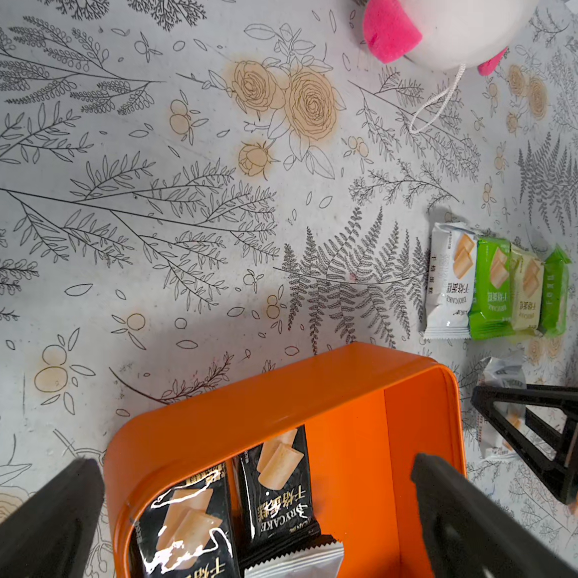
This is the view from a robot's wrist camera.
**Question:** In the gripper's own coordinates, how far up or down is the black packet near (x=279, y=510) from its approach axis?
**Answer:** down by 96 mm

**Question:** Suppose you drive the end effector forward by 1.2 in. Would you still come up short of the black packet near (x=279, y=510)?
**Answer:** yep

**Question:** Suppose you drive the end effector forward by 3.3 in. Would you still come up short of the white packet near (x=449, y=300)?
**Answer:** yep

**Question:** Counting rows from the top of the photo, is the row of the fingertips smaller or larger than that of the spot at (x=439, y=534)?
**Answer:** smaller

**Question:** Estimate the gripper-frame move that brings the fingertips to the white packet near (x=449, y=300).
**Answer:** right by 151 mm, down by 41 mm, forward by 161 mm

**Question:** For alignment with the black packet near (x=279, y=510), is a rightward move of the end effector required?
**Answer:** yep

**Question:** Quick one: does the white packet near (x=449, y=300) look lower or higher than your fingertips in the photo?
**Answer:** higher

